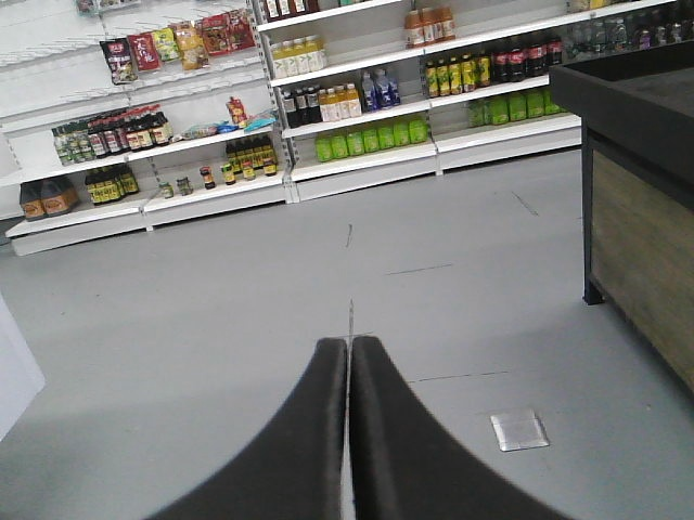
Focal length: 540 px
What depth would a depth sensor at the camera report for pixel (288, 300)?
Roughly 217 cm.
What distance separates pixel (388, 46) from pixel (236, 294)?
Around 191 cm, point to point.
Say how far pixel (401, 436) is from pixel (281, 356).
I'd say 178 cm.
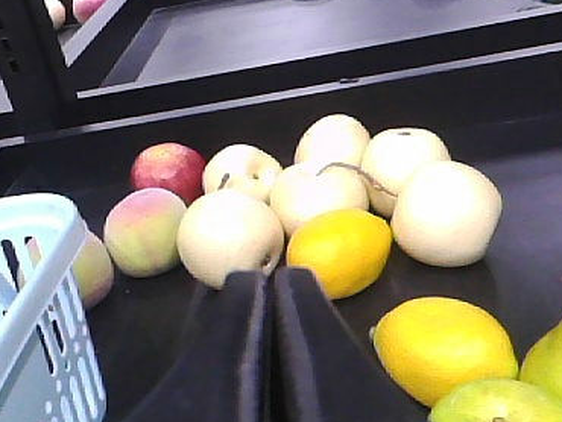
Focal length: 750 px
What depth would a depth sensor at the camera report for pixel (219, 399)?
Roughly 8 cm.
What distance separates pixel (460, 108) from pixel (486, 375)?
Around 42 cm, point to point.
Say how far pixel (555, 343) is from pixel (394, 173).
I'd say 24 cm.
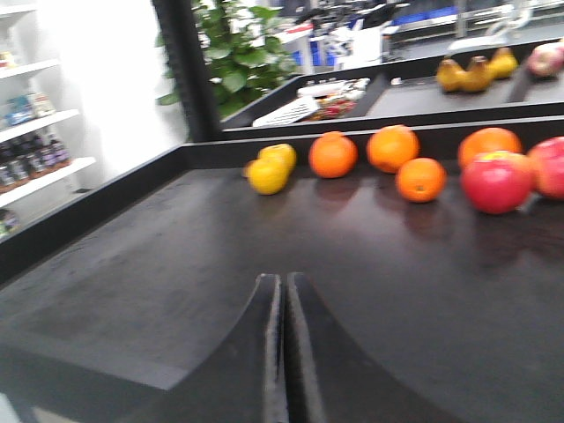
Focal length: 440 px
What depth would a depth sensor at the camera report for pixel (440, 382)?
Roughly 41 cm.
What distance separates pixel (511, 189) from pixel (469, 95)?
Around 77 cm, point to point.
Say how far pixel (51, 142) is from pixel (440, 382).
I'd say 279 cm.
